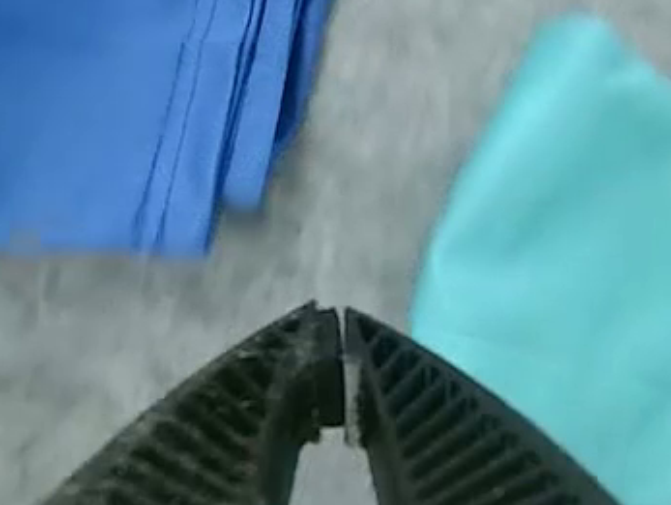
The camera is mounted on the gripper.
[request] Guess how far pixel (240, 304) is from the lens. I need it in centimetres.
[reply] 27.3 centimetres
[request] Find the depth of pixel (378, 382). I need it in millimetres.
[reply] 121 millimetres
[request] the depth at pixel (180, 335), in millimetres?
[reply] 268 millimetres
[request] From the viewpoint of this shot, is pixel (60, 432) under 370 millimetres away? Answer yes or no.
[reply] yes
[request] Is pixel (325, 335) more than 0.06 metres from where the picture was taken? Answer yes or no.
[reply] yes
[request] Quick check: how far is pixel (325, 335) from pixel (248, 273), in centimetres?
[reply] 14.3 centimetres
